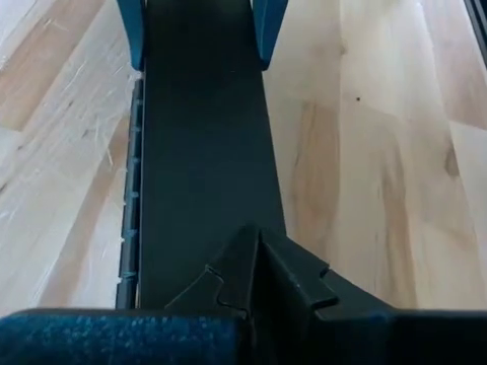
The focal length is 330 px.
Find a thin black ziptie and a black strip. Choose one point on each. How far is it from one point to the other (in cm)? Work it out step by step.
Thin black ziptie: at (130, 251), depth ≈ 9.8 cm
Black strip: at (211, 188), depth ≈ 10.7 cm
Gap in the image plane ≈ 3.0 cm
Depth gap = 10.7 − 9.8 = 0.9 cm
Distance = √(gap in the image plane² + depth gap²) = √(3.0² + 0.9²) = 3.1 cm
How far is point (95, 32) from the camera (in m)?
0.206
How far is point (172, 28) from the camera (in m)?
0.135
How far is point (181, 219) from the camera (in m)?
0.101
